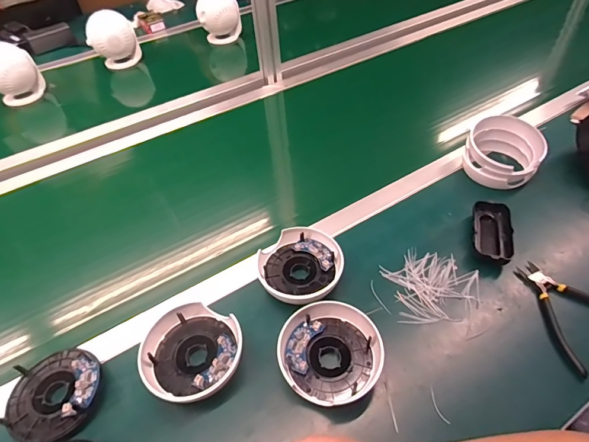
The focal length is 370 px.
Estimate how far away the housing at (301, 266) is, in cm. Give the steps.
Endpoints: (257, 265), (344, 265)
True span ≈ 12.0 cm
Apparent span = 344 − 257 = 87 px
Depth = focal length × true span / apparent span = 370 × 12.0 / 87 = 51.0 cm
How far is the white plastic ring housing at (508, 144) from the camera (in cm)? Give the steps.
Endpoints: (463, 152), (547, 152)
True span ≈ 14.4 cm
Apparent span = 547 − 463 = 84 px
Depth = focal length × true span / apparent span = 370 × 14.4 / 84 = 63.4 cm
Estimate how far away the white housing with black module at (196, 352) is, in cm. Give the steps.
Endpoints: (137, 351), (242, 351)
True span ≈ 12.5 cm
Apparent span = 242 − 137 = 105 px
Depth = focal length × true span / apparent span = 370 × 12.5 / 105 = 44.0 cm
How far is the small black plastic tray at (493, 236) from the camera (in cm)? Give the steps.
Endpoints: (493, 202), (494, 261)
True span ≈ 8.7 cm
Apparent span = √((494 − 493)² + (261 − 202)²) = 59 px
Depth = focal length × true span / apparent span = 370 × 8.7 / 59 = 54.6 cm
